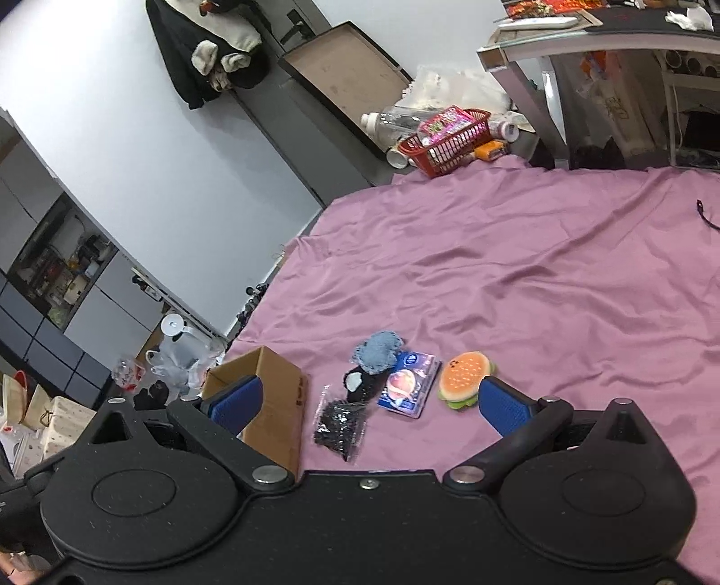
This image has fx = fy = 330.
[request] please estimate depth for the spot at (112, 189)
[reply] 106.4 centimeters
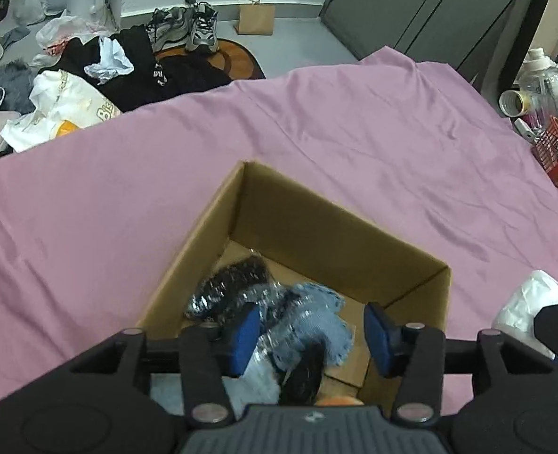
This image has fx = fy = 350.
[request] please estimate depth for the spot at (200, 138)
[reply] 30.8 centimeters
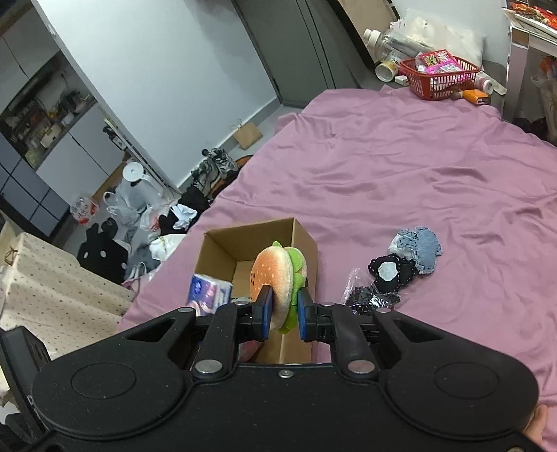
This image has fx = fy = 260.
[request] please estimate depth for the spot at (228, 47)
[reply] 119.5 centimeters
